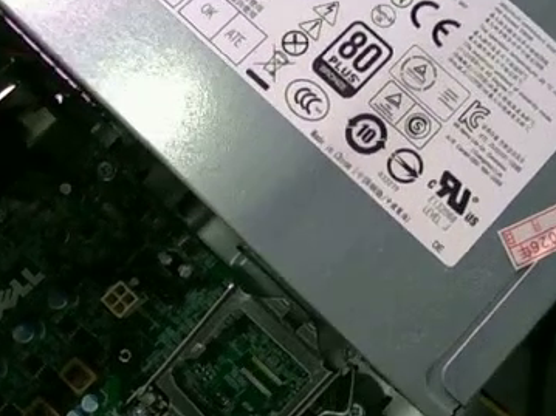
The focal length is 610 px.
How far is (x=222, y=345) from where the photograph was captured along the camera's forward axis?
9.24 inches

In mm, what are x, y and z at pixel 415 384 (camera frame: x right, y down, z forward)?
(22, 28, 94)

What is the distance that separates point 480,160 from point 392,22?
2.8 cm

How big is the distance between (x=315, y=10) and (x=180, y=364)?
164mm

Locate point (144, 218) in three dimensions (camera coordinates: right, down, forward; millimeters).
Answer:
(-51, 4, 245)

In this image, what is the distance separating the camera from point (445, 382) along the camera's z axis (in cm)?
9.4

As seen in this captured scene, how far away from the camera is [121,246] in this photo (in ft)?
0.794

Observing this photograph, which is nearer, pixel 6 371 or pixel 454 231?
pixel 454 231

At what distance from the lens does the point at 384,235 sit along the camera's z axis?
0.098 m

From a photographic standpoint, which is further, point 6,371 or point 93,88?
point 6,371

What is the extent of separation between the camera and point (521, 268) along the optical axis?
0.315ft

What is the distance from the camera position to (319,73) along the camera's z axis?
10.2cm

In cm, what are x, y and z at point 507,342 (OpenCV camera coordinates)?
(3.7, 2.2, 9.4)

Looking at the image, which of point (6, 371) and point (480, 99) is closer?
point (480, 99)

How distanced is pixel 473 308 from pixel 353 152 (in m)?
0.032

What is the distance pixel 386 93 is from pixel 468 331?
0.135 ft

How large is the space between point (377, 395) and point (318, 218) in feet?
0.523

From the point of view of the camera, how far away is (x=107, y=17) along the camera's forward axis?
105 mm

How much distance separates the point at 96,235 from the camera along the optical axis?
243mm

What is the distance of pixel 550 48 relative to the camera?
0.334 ft

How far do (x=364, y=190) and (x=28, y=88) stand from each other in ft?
0.526
